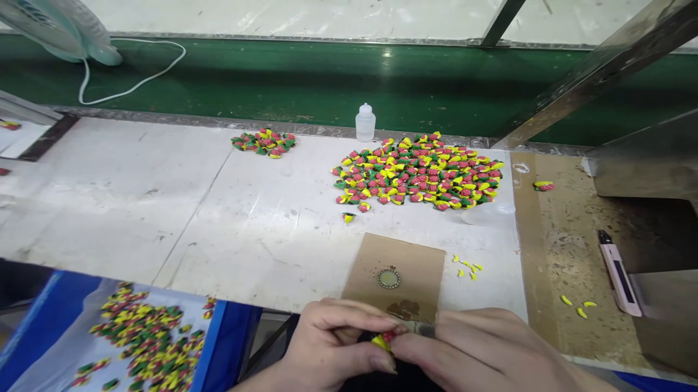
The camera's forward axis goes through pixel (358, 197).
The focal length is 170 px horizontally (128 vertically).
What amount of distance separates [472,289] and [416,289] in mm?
82

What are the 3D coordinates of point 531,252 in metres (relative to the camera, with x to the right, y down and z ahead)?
(0.263, 0.112, 0.260)

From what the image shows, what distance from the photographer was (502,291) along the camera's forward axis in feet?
0.792

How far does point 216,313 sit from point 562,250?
2.104 ft

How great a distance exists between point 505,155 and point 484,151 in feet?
0.122

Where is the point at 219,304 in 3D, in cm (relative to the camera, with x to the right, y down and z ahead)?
(-28.3, 29.1, 34.6)

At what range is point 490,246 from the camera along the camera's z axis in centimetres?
26.4

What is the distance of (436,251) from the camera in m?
0.261

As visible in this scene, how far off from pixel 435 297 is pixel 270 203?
327 millimetres

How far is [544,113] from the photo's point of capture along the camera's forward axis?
233mm

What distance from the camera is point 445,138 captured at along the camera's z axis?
0.343 m

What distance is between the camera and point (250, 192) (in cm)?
32.3

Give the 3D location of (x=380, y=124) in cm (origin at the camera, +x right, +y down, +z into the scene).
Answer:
(4.8, -21.2, 37.5)

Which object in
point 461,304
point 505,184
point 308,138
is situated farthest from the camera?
point 308,138

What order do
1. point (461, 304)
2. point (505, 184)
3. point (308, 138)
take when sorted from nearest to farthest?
1. point (461, 304)
2. point (505, 184)
3. point (308, 138)

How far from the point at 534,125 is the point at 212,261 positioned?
577mm

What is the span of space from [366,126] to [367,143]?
50 mm

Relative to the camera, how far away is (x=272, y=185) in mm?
325

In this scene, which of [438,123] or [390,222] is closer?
[390,222]

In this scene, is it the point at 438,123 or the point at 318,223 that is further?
the point at 438,123

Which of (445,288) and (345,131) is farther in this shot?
(345,131)

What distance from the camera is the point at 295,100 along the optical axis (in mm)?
414

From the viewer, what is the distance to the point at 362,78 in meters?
0.422
